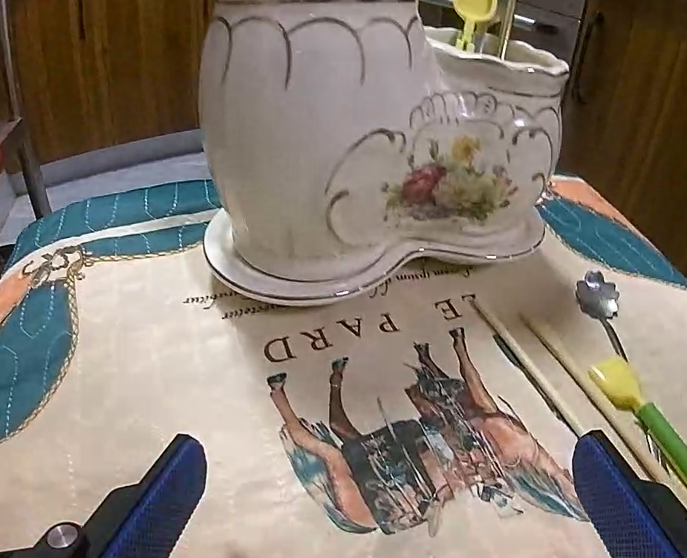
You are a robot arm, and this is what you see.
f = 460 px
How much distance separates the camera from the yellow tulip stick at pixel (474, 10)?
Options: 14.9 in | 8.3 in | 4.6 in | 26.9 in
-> 8.3 in
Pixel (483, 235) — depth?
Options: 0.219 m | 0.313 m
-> 0.219 m
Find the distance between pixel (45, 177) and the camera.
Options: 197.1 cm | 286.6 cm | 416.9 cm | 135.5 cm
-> 135.5 cm
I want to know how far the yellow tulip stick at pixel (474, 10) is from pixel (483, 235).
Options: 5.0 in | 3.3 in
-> 5.0 in
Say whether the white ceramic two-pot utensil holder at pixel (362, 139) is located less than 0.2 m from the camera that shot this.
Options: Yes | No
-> Yes
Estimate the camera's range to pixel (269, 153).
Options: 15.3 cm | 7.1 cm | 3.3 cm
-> 15.3 cm
